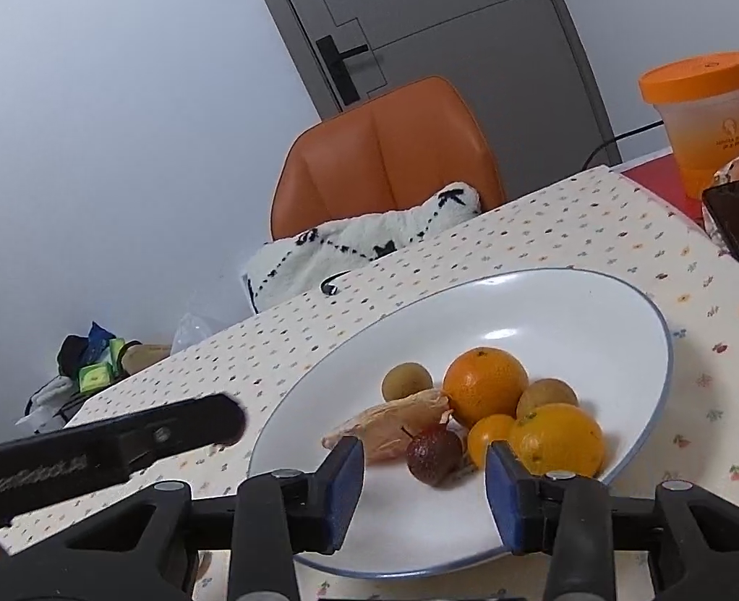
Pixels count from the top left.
Depth estimate for the spot at x=69, y=4, please.
Answer: about 60.2 in
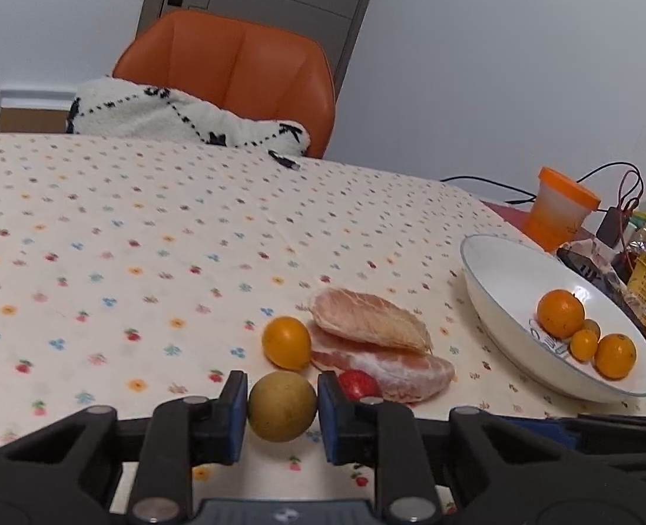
Depth estimate for the spot at x=446, y=458, please.
Answer: about 3.9 in
